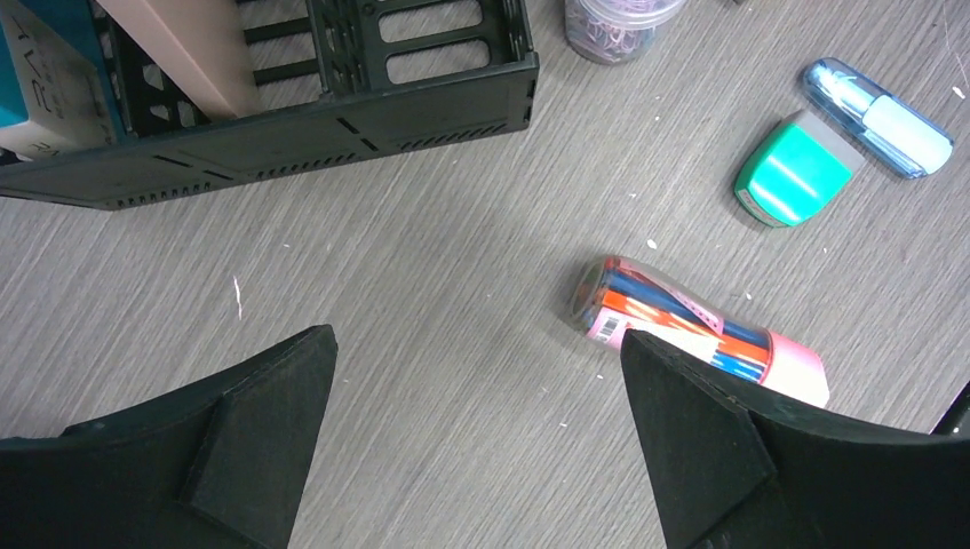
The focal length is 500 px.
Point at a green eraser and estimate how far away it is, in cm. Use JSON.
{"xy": [800, 168], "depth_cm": 25.3}
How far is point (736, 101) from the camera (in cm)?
27.6
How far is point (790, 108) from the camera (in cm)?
27.5
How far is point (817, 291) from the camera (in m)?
0.277
